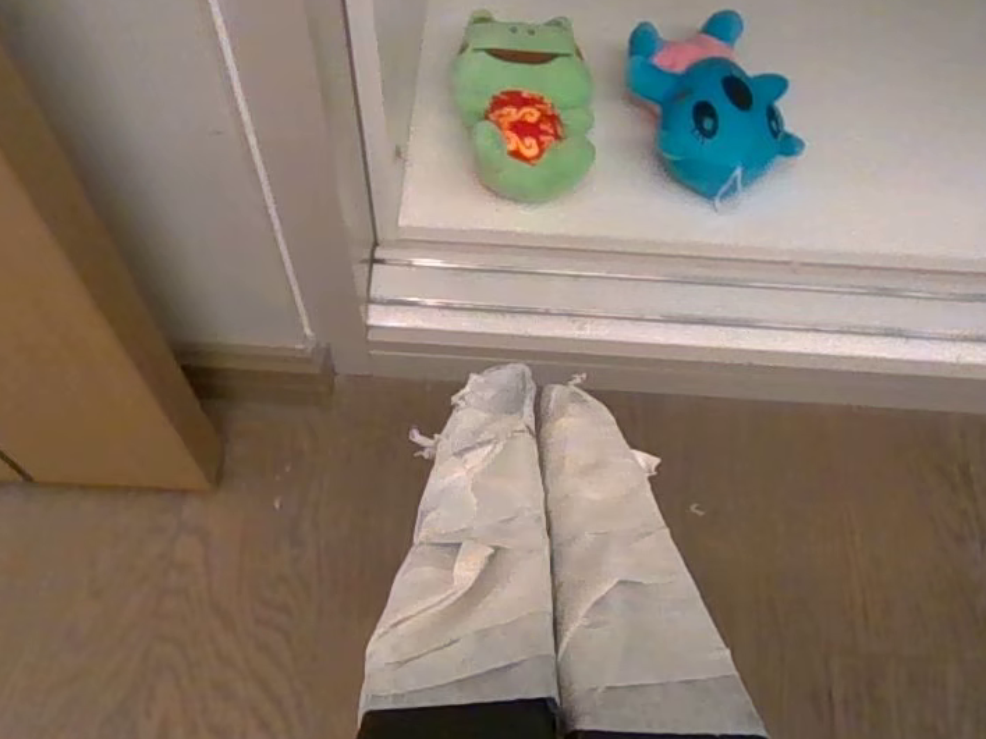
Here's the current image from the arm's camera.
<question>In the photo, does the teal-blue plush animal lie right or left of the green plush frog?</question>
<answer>Right</answer>
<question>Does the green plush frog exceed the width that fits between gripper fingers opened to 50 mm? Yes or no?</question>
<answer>Yes</answer>
